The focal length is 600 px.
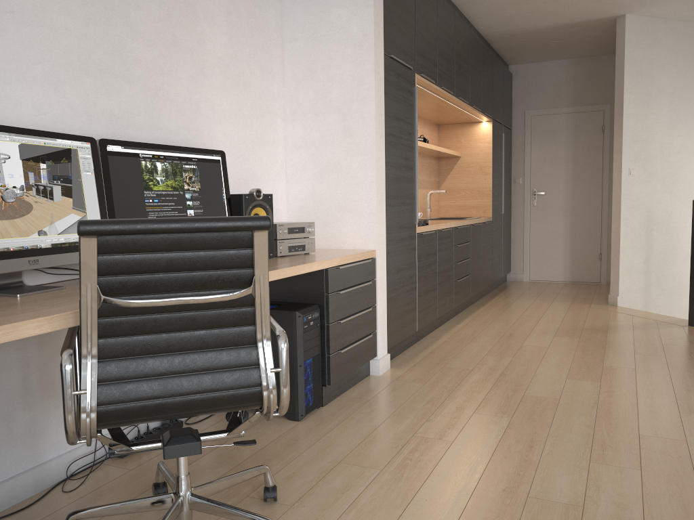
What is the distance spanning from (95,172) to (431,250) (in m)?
2.77

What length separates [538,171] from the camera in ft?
24.4

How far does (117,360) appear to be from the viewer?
157 centimetres

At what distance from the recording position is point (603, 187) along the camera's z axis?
281 inches

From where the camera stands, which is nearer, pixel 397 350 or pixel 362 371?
pixel 362 371

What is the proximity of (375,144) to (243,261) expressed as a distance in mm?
2022

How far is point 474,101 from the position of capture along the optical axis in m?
5.67

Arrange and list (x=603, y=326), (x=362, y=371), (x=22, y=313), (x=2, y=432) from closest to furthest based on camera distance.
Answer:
(x=22, y=313) → (x=2, y=432) → (x=362, y=371) → (x=603, y=326)

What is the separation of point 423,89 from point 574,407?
8.59 ft

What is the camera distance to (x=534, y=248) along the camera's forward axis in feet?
24.8

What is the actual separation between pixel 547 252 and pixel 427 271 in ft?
11.8

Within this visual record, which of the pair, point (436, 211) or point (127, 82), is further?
point (436, 211)

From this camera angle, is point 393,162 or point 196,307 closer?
point 196,307

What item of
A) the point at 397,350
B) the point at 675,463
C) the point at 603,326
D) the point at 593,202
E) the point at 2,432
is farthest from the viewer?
the point at 593,202

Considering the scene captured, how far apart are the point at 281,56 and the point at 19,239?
218cm

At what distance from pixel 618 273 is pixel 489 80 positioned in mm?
2341

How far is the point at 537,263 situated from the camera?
7.56 meters

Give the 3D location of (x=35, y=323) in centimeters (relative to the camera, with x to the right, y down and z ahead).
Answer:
(-77, 16, 149)

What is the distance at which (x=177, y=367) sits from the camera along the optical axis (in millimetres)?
1619

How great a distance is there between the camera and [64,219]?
82.0 inches

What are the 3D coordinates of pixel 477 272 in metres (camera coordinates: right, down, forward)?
(1.29, 0.12, 5.94)

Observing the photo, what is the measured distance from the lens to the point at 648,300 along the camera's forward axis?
5.86 meters

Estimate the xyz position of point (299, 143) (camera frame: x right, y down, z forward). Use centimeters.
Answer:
(-29, -71, 365)
